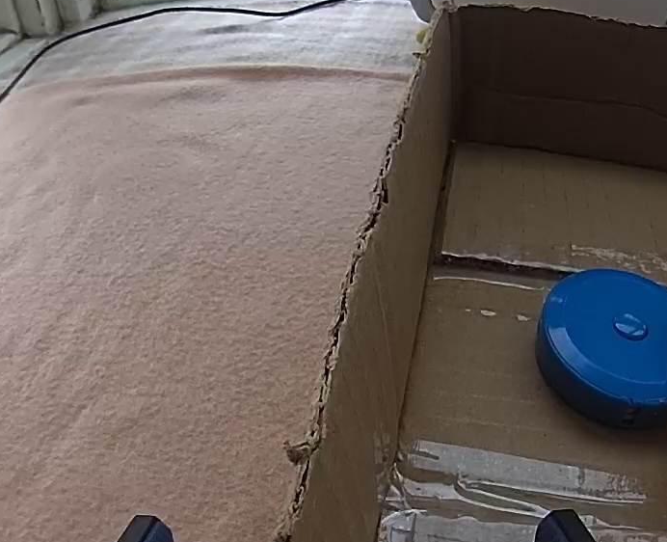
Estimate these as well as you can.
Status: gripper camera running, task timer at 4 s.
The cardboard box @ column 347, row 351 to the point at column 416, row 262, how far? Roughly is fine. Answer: approximately 7cm
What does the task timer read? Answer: 4 s
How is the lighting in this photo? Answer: Fairly soft, with the inside of the box a bit darker
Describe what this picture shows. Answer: A round blue object sits inside an open cardboard box with a rough-cut edge, next to a pinkish cloth with a black cable beyond it.
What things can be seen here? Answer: A cardboard box, a round blue object, a pinkish cloth, a black cable and two gripper tips
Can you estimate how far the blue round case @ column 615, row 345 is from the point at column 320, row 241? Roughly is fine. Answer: approximately 10cm
